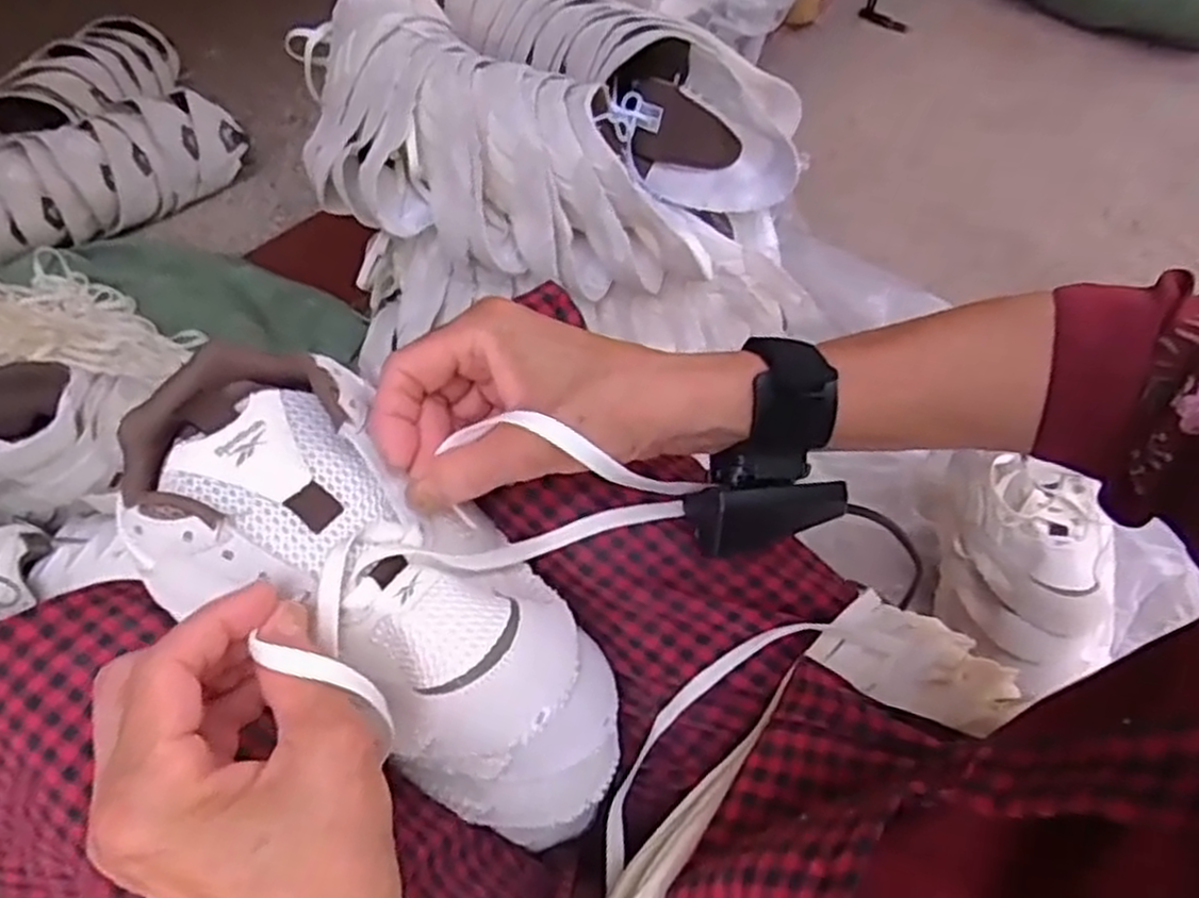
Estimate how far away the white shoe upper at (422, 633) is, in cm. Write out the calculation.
Edge pixels: (163, 384), (579, 835)
Actual size ~ 25.5 cm
Size in pixels = sqrt((579 - 163)**2 + (835 - 384)**2) = 614 px
Focal length ~ 830 px
Distance from the camera = focal length * actual size / size in pixels = 830 * 25.5 / 614 = 34.5 cm
